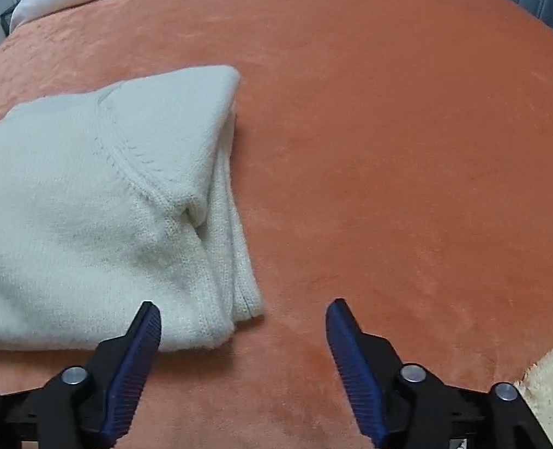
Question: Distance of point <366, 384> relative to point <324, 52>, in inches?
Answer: approximately 17.6 inches

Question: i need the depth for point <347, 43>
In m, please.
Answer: approximately 0.445 metres

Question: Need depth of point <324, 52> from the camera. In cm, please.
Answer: approximately 42.5 centimetres

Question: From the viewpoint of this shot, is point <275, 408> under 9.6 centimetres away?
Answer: no

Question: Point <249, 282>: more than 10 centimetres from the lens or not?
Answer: yes

